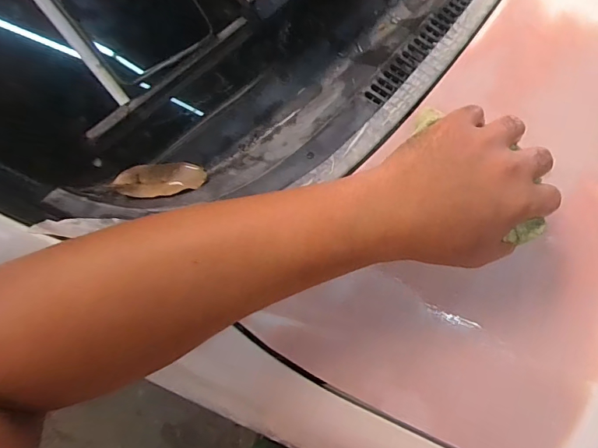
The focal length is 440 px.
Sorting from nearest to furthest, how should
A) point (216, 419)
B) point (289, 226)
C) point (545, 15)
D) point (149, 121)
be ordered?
point (289, 226) → point (149, 121) → point (545, 15) → point (216, 419)

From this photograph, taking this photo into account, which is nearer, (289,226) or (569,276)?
(289,226)

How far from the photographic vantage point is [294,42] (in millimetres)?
351

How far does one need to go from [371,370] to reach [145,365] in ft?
0.551

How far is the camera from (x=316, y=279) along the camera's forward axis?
26.7cm

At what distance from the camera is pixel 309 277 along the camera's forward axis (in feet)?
0.863

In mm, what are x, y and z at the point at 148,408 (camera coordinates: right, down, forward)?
(-430, 532, 1378)

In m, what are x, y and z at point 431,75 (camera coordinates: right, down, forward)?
(0.111, -0.123, 0.345)

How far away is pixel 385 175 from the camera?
0.868 feet

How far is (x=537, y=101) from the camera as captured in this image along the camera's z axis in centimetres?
35.3

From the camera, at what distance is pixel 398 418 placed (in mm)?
351

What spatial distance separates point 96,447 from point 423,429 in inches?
53.24

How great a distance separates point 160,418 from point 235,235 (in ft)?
4.332

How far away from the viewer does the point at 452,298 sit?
0.335 metres

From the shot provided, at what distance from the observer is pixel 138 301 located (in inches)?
9.72

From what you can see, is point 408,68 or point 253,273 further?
point 408,68

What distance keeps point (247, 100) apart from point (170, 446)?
132.9 cm

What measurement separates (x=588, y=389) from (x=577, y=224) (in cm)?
13.9

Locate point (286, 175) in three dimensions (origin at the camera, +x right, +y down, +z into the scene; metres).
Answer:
(-0.008, -0.036, 0.327)

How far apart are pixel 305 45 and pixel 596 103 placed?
266mm

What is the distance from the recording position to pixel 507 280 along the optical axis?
0.338 meters

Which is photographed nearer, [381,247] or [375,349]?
[381,247]

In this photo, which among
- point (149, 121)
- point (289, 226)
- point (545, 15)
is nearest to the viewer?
point (289, 226)
